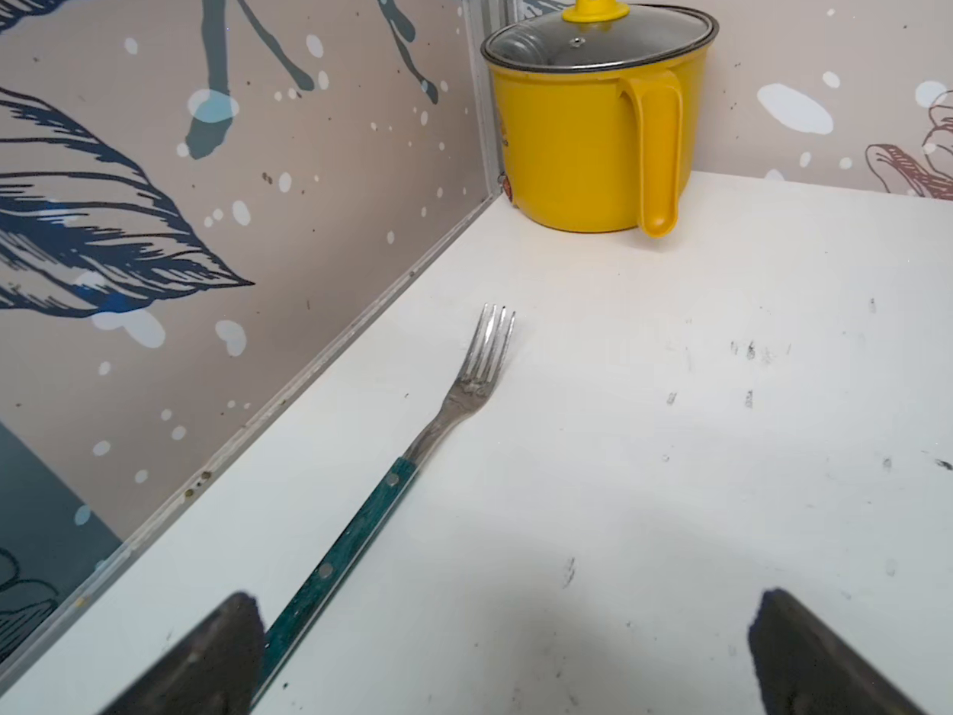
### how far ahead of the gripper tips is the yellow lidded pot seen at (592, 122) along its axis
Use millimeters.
Roughly 297 mm.

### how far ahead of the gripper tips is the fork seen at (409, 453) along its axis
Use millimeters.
Roughly 145 mm.

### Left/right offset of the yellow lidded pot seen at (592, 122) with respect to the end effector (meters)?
It comes to 0.058 m to the right.

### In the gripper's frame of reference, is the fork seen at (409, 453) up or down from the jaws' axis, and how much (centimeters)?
It's 8.7 cm down in the gripper's frame.

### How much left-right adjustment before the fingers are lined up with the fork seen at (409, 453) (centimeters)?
About 4.8 cm to the left, I think.

